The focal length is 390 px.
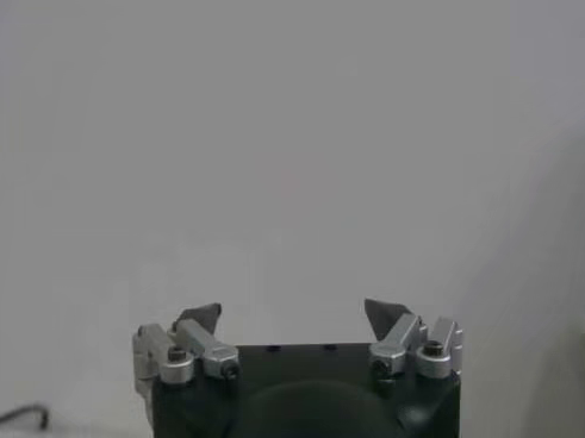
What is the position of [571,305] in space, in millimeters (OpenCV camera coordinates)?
(305, 94, 430)

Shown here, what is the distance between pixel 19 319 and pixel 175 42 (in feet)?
1.136

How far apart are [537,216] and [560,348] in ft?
0.491

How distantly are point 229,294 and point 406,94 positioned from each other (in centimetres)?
27.2

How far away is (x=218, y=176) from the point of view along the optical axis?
0.395 meters

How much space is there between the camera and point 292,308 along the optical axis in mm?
414

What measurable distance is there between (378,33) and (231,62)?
145 millimetres

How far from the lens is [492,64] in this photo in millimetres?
397

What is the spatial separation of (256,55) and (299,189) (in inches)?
5.39

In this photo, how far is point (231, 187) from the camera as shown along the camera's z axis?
15.58 inches

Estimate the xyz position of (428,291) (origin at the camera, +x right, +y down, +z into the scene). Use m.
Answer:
(0.145, 0.077, 0.420)

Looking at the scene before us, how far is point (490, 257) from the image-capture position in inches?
16.57

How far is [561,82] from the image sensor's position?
40.6 cm

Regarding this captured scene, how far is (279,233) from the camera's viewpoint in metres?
0.402

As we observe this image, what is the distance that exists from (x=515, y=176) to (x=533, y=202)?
0.035 m

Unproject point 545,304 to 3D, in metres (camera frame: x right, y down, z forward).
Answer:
(0.276, 0.093, 0.430)

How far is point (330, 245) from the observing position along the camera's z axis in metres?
0.407

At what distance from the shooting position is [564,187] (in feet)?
1.373
